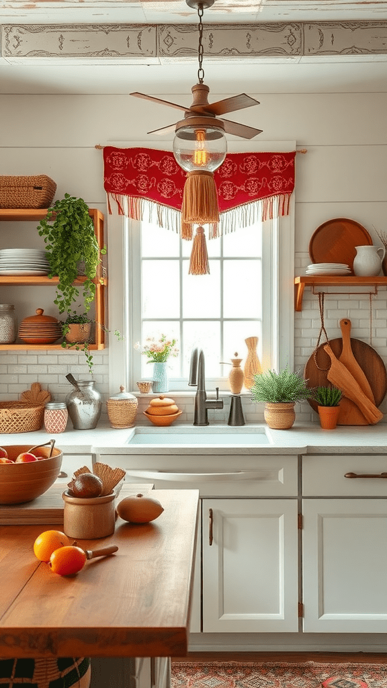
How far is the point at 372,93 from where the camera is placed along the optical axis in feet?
11.6

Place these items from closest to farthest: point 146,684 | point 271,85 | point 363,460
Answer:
point 146,684 → point 363,460 → point 271,85

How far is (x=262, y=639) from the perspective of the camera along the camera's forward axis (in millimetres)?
3035

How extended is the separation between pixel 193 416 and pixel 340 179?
1630 mm

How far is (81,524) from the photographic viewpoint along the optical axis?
5.26 feet

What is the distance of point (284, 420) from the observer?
3344 mm

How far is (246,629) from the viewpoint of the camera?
2.95 metres

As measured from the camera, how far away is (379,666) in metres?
2.91

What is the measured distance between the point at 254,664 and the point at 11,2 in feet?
10.9

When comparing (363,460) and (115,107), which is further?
(115,107)

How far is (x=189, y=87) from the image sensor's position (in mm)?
3543

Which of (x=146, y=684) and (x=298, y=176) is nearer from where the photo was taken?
(x=146, y=684)

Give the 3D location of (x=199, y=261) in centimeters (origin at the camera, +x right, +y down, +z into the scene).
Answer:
(2, -33, 246)

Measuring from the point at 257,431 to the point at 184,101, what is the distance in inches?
77.3

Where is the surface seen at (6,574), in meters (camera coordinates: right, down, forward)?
(-0.43, 0.53, 1.41)

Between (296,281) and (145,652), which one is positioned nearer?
(145,652)

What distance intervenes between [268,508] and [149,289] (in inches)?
59.7

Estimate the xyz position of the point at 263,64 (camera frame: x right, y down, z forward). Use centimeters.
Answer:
(36, -146, 321)

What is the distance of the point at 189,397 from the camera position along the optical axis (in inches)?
144

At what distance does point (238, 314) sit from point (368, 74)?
1.51 meters

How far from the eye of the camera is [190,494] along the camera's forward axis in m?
2.03

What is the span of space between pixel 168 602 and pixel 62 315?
2.58m

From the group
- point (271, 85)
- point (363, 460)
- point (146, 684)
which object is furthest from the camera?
point (271, 85)
